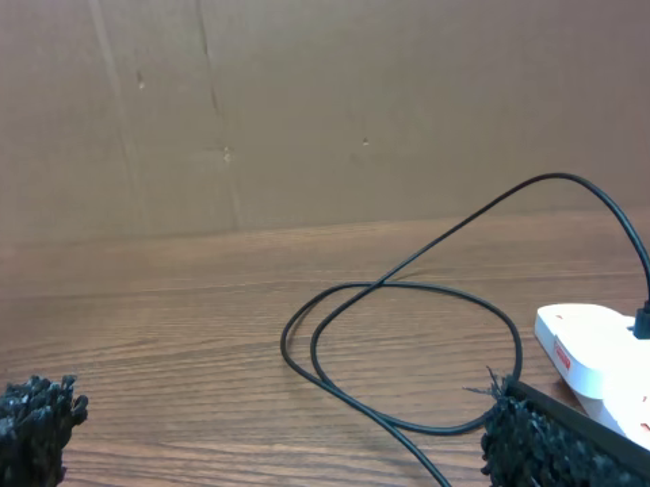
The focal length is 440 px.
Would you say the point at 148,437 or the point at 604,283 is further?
the point at 604,283

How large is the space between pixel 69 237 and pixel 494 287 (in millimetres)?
597

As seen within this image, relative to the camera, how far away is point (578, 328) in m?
0.33

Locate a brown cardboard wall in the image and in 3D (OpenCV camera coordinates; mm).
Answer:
(260, 110), at (-83, -171, 559)

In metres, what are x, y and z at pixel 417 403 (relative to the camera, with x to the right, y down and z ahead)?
(0.067, 0.117, 0.326)

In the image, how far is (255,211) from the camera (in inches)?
24.21

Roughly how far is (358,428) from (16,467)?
0.27 m

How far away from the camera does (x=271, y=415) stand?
0.33 m

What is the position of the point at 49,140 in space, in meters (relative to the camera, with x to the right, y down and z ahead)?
(-0.388, -0.146, 0.582)

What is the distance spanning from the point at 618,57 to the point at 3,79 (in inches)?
30.04

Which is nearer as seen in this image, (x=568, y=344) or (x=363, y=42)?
(x=568, y=344)

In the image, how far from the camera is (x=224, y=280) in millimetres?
509

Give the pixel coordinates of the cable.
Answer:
[383, 284]

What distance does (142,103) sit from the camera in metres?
0.56

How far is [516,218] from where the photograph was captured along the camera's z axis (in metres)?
0.58

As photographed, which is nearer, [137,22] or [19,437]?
[19,437]

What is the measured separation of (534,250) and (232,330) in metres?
0.34

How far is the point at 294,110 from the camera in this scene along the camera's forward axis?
557 mm

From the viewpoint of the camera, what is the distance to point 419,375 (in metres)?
0.35
